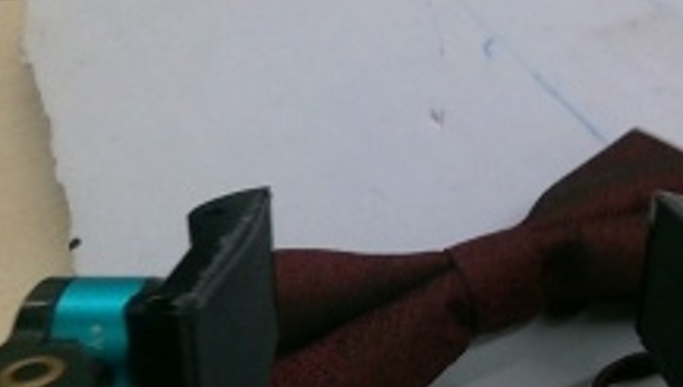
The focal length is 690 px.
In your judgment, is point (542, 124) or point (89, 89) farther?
point (89, 89)

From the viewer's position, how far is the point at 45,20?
9.44 inches

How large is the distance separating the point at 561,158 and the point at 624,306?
0.170 ft

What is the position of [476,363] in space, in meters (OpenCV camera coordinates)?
(0.026, 0.033, 0.130)

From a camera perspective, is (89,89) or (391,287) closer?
(391,287)

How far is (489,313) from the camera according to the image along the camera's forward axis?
0.387ft

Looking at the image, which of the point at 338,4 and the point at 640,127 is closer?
the point at 640,127

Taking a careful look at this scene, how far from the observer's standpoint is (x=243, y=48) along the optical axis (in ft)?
0.715

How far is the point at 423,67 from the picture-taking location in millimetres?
202

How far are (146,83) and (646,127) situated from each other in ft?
0.474

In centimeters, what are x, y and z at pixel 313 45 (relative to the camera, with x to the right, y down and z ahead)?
(-0.8, -4.6, 21.5)

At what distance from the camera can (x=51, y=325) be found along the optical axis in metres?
0.081

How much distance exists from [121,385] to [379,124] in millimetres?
123

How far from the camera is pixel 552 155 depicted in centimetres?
17.3

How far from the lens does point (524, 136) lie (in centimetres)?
17.9

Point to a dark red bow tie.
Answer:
(483, 303)

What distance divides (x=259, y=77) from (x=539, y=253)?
0.114 meters

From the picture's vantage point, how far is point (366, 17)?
222 millimetres
